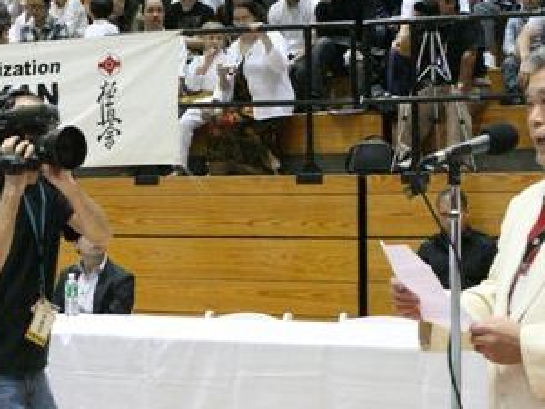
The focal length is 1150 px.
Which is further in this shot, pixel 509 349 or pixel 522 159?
pixel 522 159

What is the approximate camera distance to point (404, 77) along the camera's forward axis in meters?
6.96

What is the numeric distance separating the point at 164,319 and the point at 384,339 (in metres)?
1.14

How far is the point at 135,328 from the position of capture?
4996 mm

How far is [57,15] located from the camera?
940 cm

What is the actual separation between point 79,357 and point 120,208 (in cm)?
238

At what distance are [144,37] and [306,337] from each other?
114 inches

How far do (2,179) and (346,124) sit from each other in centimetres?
475

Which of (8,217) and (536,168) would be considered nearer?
(8,217)

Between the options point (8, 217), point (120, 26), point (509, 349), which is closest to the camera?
point (509, 349)

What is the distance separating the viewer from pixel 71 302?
542 cm

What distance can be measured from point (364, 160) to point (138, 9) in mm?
6396

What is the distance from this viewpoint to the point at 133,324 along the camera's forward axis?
5.10m

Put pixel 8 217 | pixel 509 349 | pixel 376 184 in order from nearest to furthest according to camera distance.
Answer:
1. pixel 509 349
2. pixel 8 217
3. pixel 376 184

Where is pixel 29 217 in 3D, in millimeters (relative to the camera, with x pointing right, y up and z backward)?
(-667, -35, -3134)

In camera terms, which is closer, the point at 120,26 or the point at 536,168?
the point at 536,168

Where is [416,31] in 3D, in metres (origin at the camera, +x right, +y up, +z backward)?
(0.86, 1.03, -6.90)

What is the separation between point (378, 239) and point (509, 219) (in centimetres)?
400

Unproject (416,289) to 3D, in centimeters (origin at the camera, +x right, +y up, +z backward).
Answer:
(33, -19, -263)

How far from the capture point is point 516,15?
6204mm

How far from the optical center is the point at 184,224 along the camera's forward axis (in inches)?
280

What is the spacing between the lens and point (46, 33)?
28.7 ft

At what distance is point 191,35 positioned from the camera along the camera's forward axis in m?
6.97
